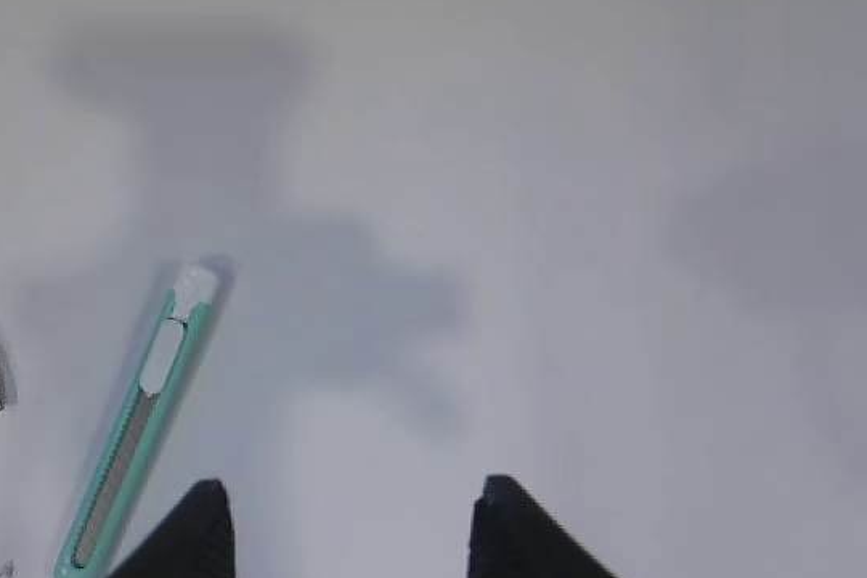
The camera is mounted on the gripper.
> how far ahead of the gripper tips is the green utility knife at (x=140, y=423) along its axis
155 millimeters
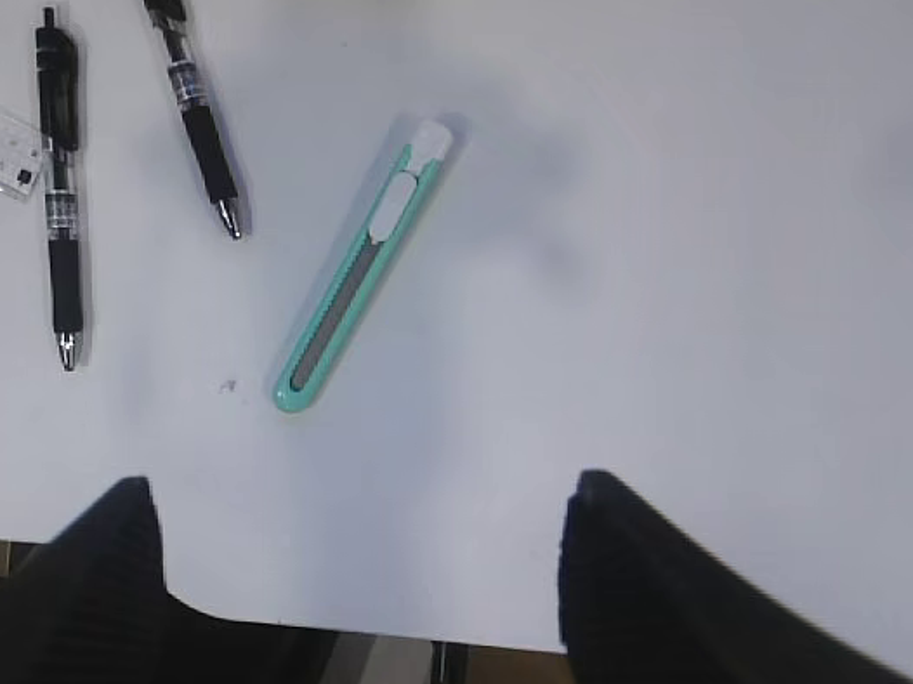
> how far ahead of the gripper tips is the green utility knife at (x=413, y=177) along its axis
219 millimeters
